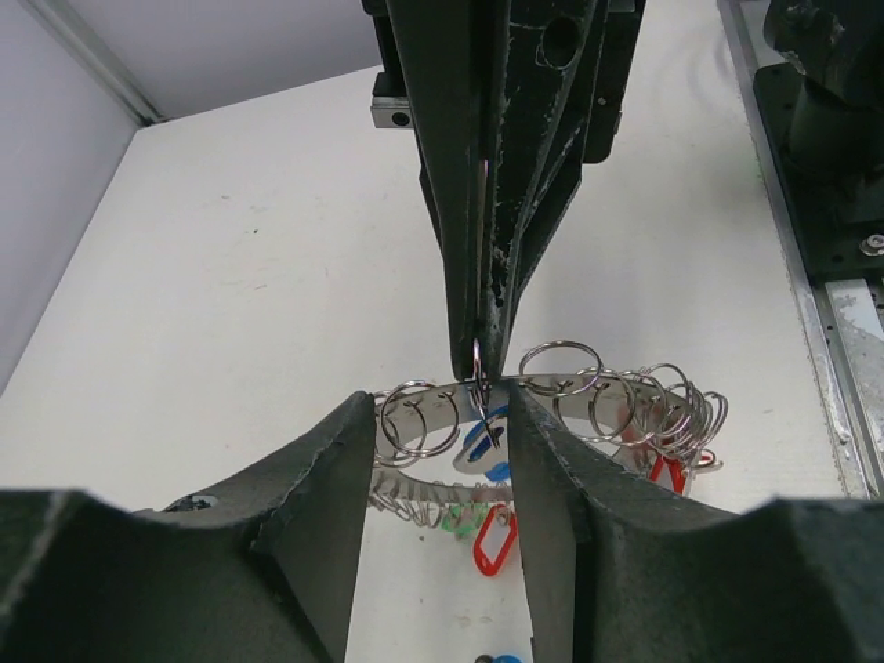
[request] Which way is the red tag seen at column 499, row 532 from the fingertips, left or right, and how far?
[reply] Right 3 centimetres
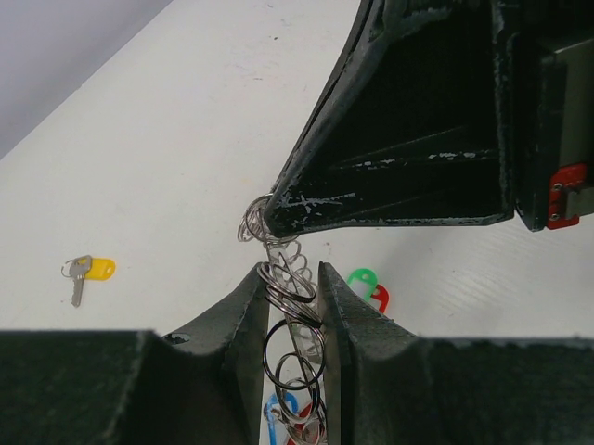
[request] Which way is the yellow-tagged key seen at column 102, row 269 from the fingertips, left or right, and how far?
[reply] Left 19 centimetres
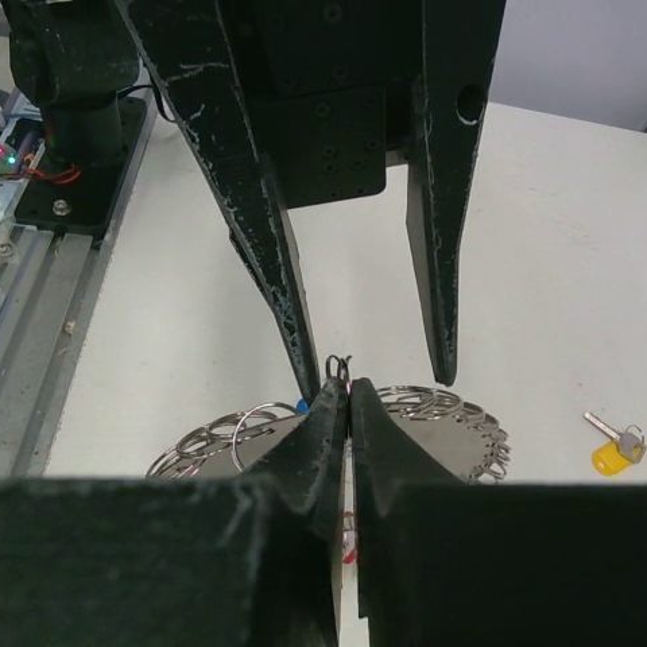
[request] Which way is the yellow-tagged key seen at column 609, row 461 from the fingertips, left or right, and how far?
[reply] Right 20 centimetres
